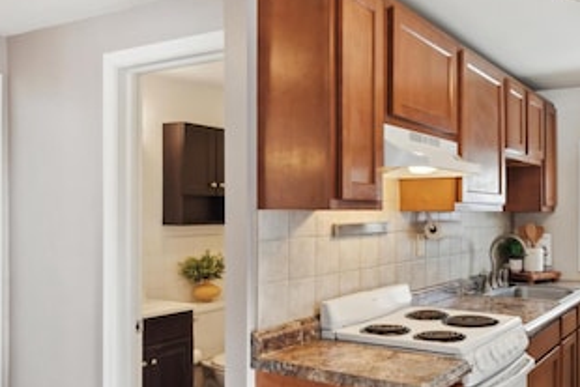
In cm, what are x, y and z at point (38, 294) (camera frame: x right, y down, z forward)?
(-121, 51, 307)

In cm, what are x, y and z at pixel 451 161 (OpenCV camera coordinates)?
(67, -13, 227)

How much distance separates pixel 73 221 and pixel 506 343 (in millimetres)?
2056

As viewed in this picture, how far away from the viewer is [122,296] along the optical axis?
2.74m

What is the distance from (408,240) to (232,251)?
127 cm

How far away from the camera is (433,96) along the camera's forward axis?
2.42 m

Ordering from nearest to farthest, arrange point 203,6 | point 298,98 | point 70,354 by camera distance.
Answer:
point 298,98, point 203,6, point 70,354

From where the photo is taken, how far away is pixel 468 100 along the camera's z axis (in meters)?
2.73

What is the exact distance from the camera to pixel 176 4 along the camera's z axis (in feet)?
8.30

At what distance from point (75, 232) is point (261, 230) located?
3.99 feet

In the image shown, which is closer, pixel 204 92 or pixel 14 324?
pixel 14 324

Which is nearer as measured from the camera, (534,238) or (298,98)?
(298,98)

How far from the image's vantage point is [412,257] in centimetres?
301

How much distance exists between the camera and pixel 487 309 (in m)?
2.81

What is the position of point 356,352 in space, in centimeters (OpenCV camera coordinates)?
(24, 57, 199)

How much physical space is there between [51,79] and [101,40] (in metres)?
0.40

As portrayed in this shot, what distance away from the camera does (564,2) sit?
237 centimetres

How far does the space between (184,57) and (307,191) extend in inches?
36.2

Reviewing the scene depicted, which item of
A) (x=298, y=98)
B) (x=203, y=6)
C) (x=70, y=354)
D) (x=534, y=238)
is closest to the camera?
(x=298, y=98)

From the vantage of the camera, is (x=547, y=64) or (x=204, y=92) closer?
(x=547, y=64)

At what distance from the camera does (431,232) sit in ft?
10.3

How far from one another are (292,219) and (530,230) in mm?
2525

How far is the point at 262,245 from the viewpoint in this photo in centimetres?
206
